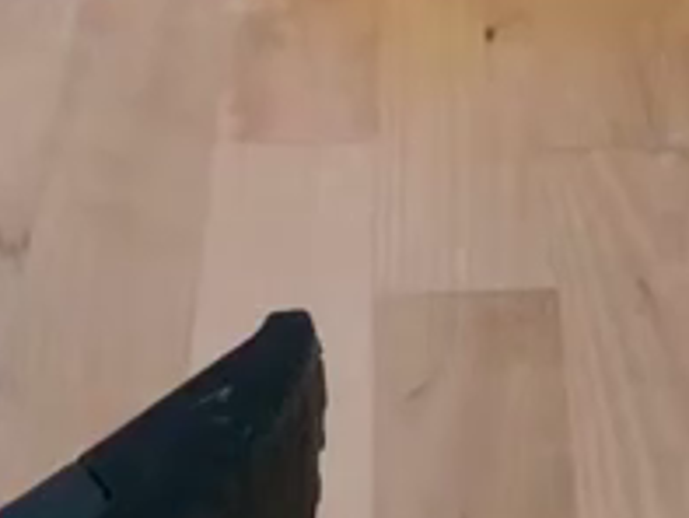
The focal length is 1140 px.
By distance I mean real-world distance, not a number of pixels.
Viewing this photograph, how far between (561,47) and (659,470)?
0.447 feet

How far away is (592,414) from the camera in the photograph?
0.898 ft

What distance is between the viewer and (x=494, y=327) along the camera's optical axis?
289 millimetres

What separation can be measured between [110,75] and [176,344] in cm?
9.6

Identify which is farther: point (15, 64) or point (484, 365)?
point (15, 64)

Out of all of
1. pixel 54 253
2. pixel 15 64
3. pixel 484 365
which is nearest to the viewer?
pixel 484 365

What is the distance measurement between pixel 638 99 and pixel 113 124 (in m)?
0.15

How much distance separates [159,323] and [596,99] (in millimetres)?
140

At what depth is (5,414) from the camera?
0.28 metres

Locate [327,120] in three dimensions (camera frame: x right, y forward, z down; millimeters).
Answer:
(-5, 329, -40)

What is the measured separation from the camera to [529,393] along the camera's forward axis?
10.96 inches

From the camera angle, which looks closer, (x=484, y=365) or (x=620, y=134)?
(x=484, y=365)

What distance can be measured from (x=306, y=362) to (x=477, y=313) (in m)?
0.20

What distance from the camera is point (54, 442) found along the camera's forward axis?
27.9 cm

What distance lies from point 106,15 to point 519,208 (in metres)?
0.14

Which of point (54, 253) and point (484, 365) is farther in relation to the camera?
point (54, 253)

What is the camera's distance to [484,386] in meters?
0.28

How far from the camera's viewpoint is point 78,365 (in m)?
0.29

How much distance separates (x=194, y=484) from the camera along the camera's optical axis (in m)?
0.07

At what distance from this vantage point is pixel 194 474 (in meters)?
0.07

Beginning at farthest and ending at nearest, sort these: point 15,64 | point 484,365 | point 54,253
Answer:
point 15,64 → point 54,253 → point 484,365

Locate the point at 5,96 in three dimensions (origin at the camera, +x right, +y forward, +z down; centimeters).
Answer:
(-10.0, 34.1, -4.9)

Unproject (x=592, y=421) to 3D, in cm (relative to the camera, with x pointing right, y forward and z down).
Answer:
(6.0, 27.3, 3.9)
